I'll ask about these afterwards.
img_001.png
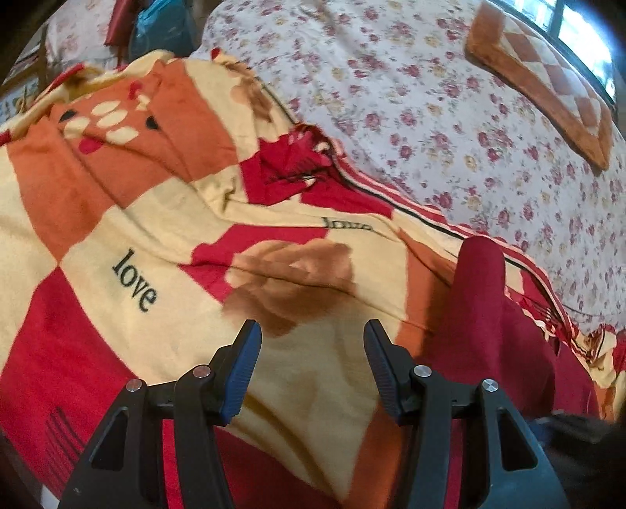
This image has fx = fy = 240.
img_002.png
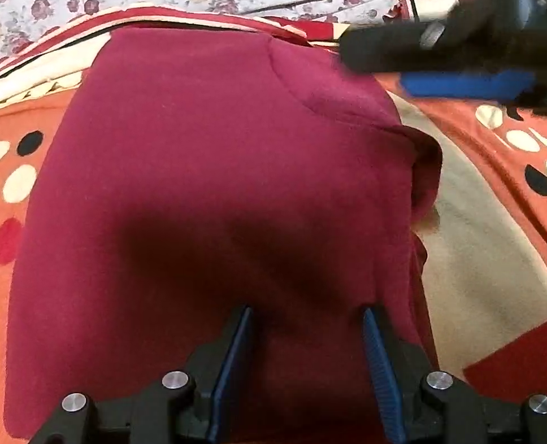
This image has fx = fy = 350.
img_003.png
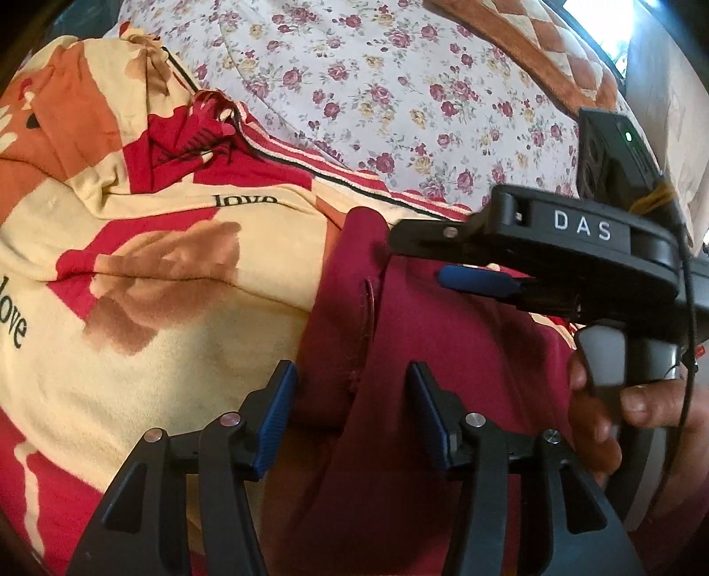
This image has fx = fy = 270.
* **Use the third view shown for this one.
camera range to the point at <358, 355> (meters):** 0.12
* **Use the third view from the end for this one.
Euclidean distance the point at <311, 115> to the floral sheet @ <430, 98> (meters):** 0.20
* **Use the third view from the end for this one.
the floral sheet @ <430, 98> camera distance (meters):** 0.29
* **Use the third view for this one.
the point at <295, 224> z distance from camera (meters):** 0.21
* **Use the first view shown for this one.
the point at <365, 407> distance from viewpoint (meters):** 0.13
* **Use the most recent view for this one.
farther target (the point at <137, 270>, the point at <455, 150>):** point at <455, 150>
